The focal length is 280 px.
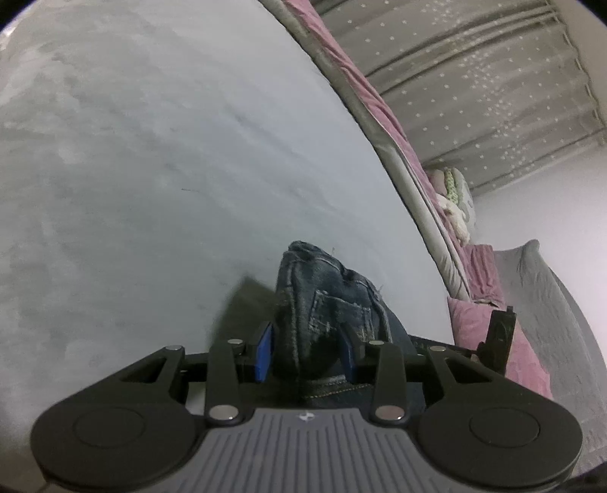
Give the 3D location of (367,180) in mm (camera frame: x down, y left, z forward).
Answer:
(-194, -149, 649)

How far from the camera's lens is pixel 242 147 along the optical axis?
28.0 centimetres

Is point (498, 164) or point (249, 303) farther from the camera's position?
point (498, 164)

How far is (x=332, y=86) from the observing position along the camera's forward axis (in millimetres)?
823

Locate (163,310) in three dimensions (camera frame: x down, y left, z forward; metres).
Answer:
(0.029, 0.085, 0.153)

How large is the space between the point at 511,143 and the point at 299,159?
98.82 inches

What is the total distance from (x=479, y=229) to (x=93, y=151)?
243.9 centimetres

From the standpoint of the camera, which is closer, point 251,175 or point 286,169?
point 251,175

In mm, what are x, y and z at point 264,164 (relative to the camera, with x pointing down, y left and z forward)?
(-109, 46, 304)

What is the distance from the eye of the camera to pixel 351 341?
11.3 centimetres

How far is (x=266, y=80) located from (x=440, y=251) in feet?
3.02

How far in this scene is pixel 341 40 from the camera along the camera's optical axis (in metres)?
1.69

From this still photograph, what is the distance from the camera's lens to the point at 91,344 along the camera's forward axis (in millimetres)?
109

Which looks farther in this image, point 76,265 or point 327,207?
point 327,207

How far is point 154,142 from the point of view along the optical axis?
0.19m

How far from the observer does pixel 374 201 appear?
62.7 centimetres

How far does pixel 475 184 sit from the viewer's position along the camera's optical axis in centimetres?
220.3

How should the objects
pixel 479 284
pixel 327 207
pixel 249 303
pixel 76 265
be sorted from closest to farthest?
pixel 76 265 → pixel 249 303 → pixel 327 207 → pixel 479 284

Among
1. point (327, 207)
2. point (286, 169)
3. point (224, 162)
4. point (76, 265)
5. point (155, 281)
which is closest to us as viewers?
point (76, 265)

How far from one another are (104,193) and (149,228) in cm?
3.9

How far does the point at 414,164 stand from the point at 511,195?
1813 mm

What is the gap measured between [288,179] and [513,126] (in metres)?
2.52

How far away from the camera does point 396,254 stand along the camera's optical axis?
0.61 metres
